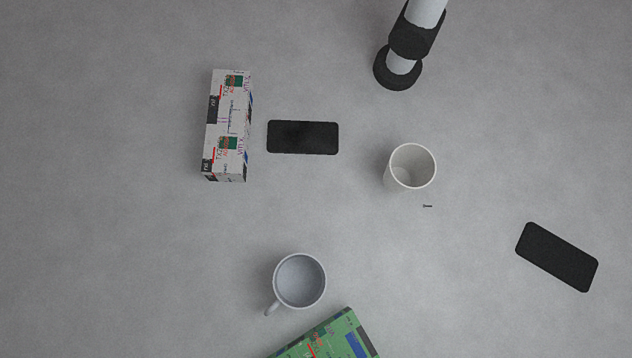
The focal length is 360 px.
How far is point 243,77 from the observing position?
694 mm

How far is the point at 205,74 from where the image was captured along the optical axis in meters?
0.767

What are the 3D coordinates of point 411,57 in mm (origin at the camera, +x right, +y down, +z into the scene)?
(175, -222, 668)

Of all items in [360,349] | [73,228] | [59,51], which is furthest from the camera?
[59,51]

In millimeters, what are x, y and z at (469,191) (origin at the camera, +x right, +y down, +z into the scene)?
(310, 25, 736)

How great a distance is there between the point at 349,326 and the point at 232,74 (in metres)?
0.500

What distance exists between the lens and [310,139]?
2.413 feet

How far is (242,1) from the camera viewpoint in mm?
817

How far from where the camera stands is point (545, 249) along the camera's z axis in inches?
27.81

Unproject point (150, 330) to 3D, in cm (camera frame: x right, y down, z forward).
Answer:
(-28.9, 26.4, 63.9)

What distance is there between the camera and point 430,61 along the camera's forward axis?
80.6 centimetres

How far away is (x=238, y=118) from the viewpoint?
67.3 cm

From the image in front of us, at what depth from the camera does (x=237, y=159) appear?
2.144 feet

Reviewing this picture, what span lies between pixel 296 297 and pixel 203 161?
29.6 cm

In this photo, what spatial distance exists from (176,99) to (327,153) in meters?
0.330

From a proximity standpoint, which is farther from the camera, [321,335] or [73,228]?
[73,228]

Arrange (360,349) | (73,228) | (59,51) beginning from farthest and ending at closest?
(59,51) > (73,228) > (360,349)

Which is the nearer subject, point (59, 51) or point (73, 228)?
point (73, 228)

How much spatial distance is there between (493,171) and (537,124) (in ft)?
0.507

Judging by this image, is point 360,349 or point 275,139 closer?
point 360,349

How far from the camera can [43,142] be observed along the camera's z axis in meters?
0.711

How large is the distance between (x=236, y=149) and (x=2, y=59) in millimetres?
544

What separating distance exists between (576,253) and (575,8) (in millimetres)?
581
